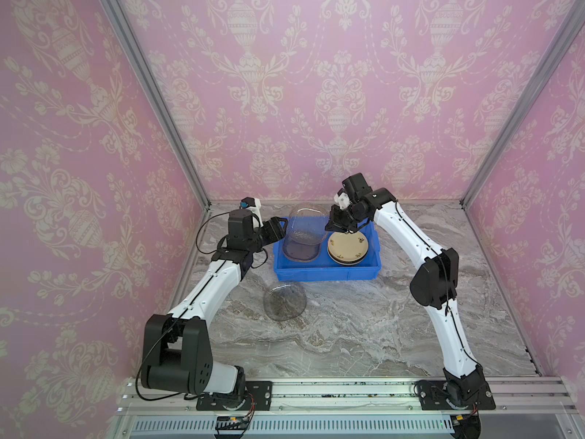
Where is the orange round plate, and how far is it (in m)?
(335, 259), 1.002 m
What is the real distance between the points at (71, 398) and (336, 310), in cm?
69.0
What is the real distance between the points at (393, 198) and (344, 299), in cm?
41.6
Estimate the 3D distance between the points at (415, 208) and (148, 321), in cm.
107.5
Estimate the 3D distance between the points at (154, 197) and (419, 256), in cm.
85.2
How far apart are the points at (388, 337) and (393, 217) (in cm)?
42.2
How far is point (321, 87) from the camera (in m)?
0.88
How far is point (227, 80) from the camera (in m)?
0.87
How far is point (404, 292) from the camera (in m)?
0.95
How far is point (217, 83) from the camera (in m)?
0.88
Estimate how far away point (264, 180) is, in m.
1.18
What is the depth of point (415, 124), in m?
0.98
